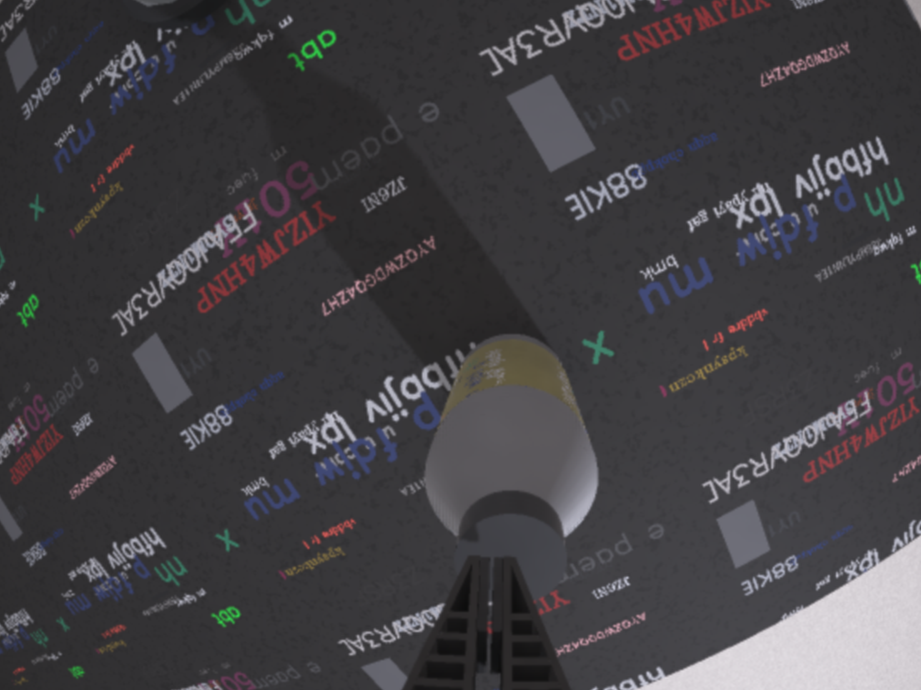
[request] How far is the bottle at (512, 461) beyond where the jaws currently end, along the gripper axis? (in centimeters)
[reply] Ignoring sideways offset, the bottle at (512, 461) is ahead of the fingertips along the gripper's pointing direction by 3.9cm.
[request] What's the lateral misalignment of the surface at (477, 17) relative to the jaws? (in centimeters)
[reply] Measured left/right from the fingertips, the surface at (477, 17) sits 1.1cm to the left.
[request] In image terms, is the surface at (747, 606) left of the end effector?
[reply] no
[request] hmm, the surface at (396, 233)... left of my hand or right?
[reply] Relative to the gripper, the surface at (396, 233) is on the left.
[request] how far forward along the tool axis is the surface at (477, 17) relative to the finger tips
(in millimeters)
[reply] Along where the gripper points, the separation between its tips and the surface at (477, 17) is 199mm.
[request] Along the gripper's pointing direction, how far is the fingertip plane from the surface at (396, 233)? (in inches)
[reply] The along-axis distance from the fingertips to the surface at (396, 233) works out to 7.1in.
